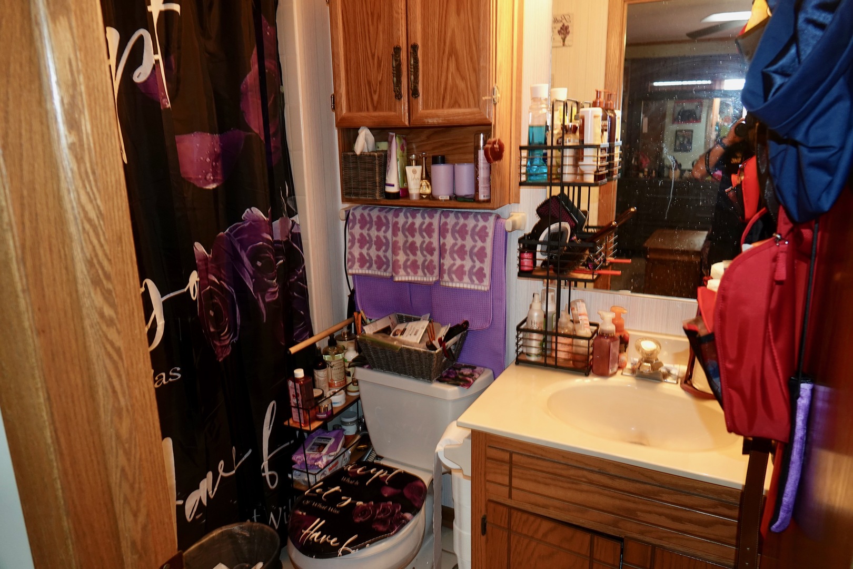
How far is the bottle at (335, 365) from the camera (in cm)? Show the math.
Edge pixels: (330, 335), (340, 388)
Real span ≈ 19.3 cm
Span in pixels = √((340 - 330)² + (388 - 335)²) = 54 px
Focal length ≈ 570 px
Depth = focal length × real span / span in pixels = 570 × 19.3 / 54 = 203.7 cm
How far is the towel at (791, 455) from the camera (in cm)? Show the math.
Edge pixels: (808, 380), (780, 532)
Real span ≈ 17.8 cm
Span in pixels = √((808 - 780)² + (532 - 380)²) = 155 px
Depth = focal length × real span / span in pixels = 570 × 17.8 / 155 = 65.5 cm
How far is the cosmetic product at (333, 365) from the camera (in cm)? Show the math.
Edge pixels: (330, 334), (341, 387)
Real span ≈ 19.4 cm
Span in pixels = √((341 - 330)² + (387 - 334)²) = 54 px
Depth = focal length × real span / span in pixels = 570 × 19.4 / 54 = 204.8 cm
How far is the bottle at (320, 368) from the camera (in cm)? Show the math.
Edge pixels: (318, 347), (320, 388)
Real span ≈ 14.6 cm
Span in pixels = √((320 - 318)² + (388 - 347)²) = 41 px
Depth = focal length × real span / span in pixels = 570 × 14.6 / 41 = 203.0 cm
